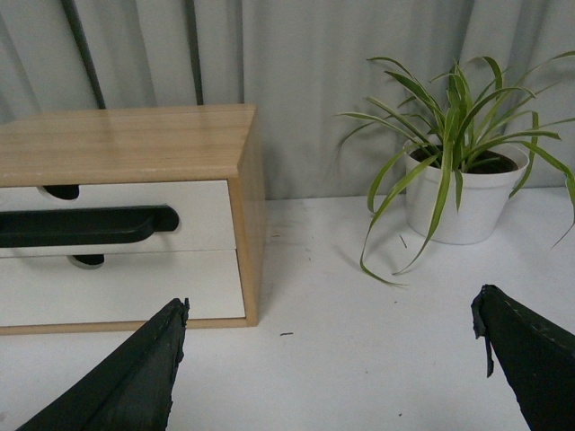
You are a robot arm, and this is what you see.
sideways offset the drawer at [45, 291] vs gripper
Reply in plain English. Best guess: 0.282 m to the left.
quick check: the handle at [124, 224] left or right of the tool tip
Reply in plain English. Hmm, left.
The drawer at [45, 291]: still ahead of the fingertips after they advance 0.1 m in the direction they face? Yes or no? yes
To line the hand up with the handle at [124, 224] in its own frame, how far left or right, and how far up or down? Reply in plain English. The gripper should go 0.159 m to the left and 0.098 m down.
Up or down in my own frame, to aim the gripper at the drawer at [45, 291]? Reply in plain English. The gripper should go down.
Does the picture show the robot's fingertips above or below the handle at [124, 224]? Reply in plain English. The robot's fingertips appear below the handle at [124, 224] in the picture.
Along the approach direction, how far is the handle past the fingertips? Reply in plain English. 0.205 m along the approach axis.
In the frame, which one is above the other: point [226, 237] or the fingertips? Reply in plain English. Point [226, 237] appears above the fingertips in the frame.
